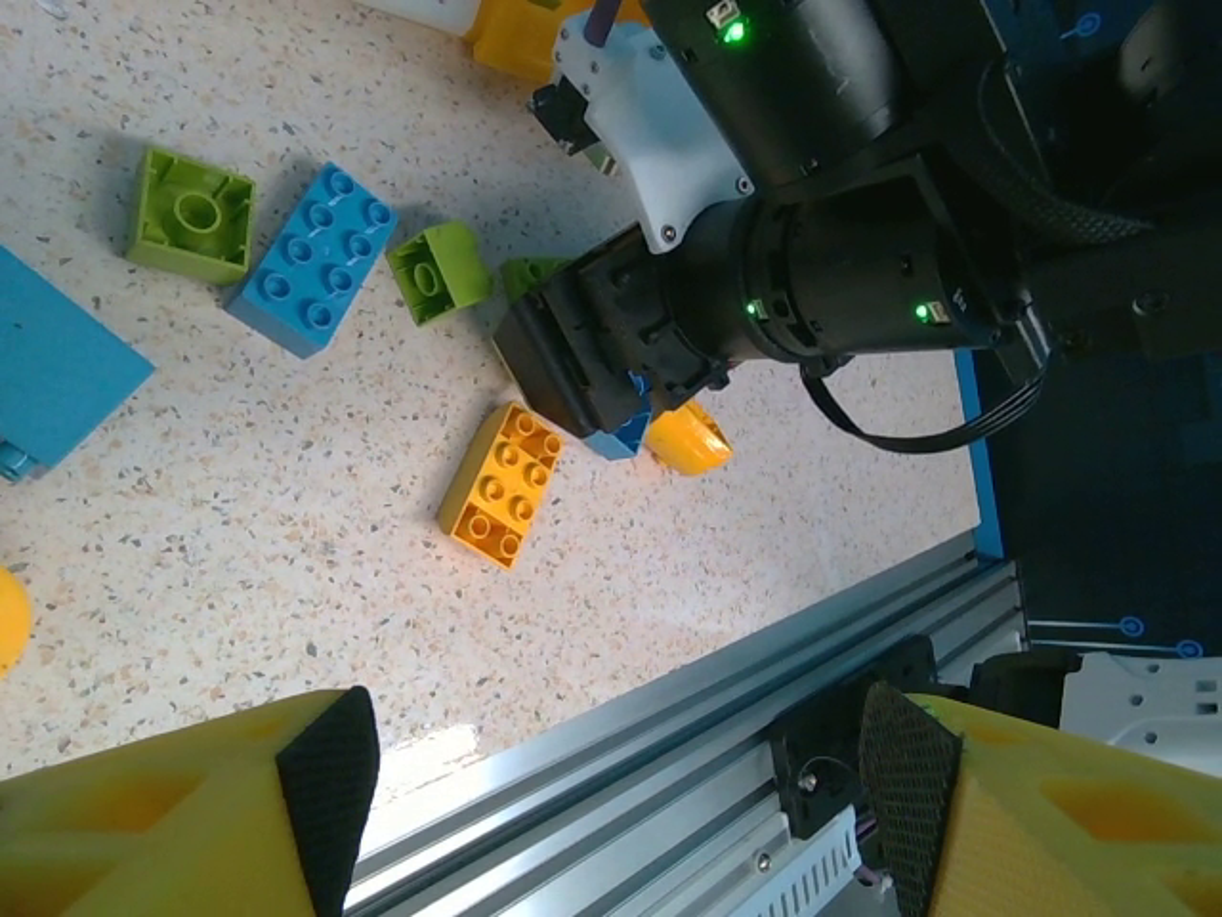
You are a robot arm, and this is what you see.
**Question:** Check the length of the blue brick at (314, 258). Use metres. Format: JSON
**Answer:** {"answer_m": 0.066}

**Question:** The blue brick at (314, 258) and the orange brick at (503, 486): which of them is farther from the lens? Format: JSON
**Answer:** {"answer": "orange brick"}

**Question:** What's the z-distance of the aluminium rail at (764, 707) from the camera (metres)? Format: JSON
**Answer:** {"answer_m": 0.432}

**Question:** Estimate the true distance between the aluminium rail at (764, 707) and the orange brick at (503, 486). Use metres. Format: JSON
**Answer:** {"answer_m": 0.232}

